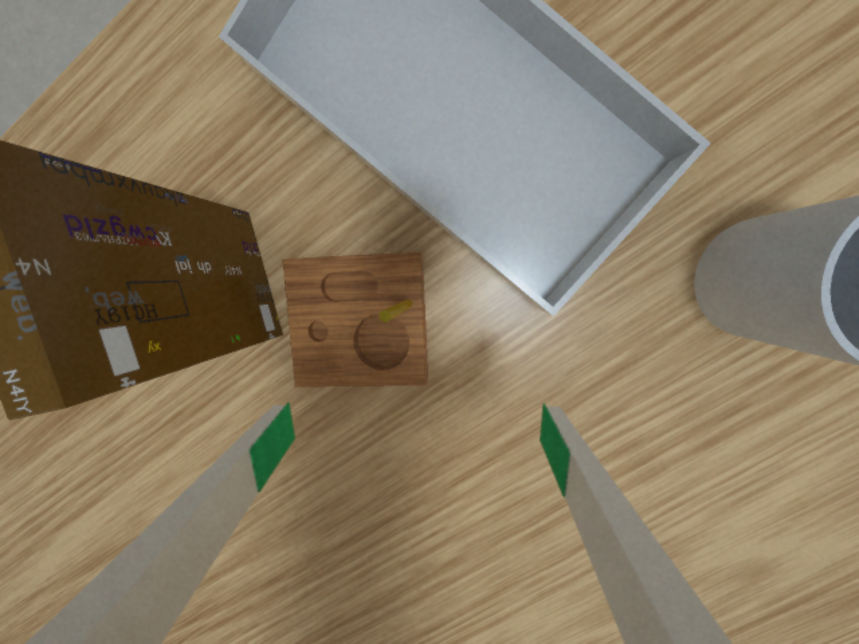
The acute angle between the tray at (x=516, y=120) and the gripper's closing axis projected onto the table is 40°.
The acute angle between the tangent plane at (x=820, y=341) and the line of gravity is 1°.
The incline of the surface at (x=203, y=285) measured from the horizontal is 90°.
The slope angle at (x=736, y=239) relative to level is 89°.
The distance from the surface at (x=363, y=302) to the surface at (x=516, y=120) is 5 in.
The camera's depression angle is 80°.
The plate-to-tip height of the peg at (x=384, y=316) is 2 in.
